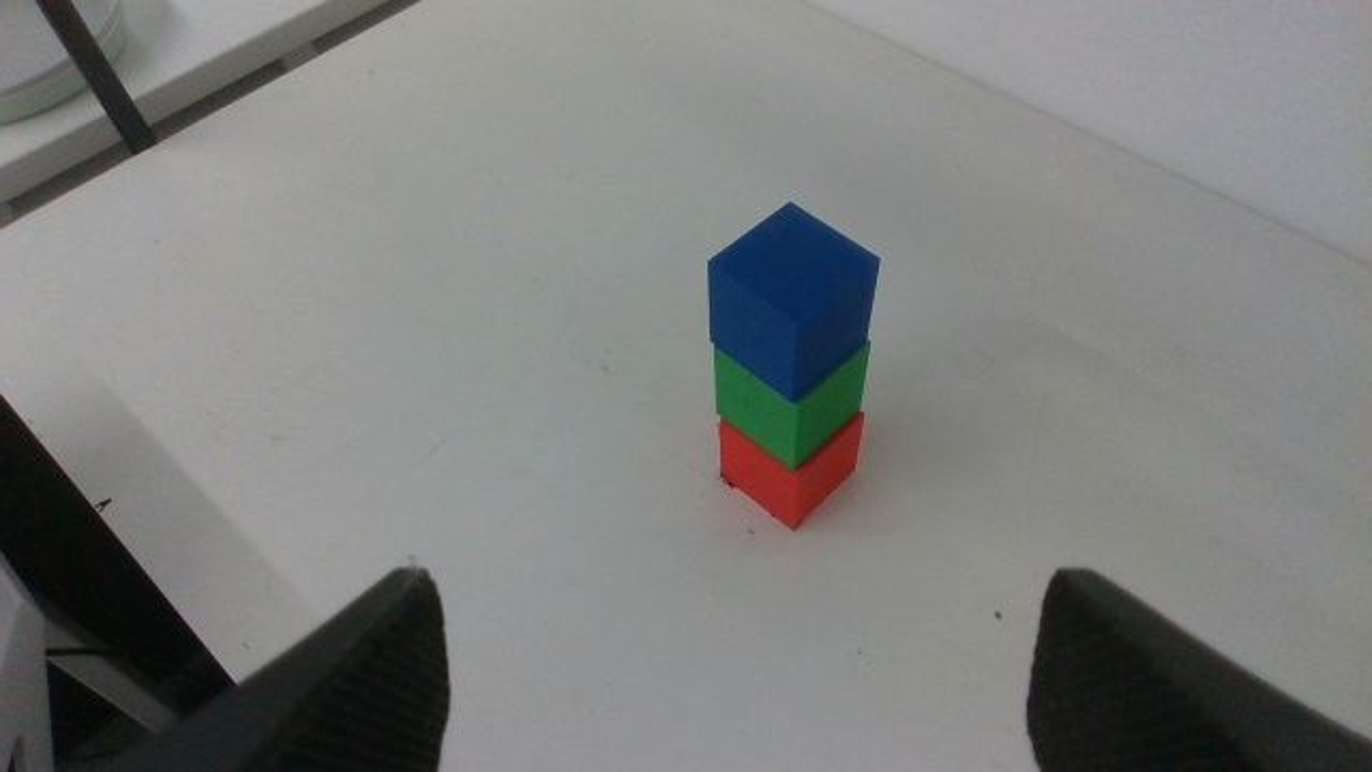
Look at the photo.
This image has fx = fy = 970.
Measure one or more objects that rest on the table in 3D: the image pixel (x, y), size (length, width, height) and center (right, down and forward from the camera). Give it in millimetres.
red cube: [789, 496]; [67, 33, 51]; [49, 45, 473] mm

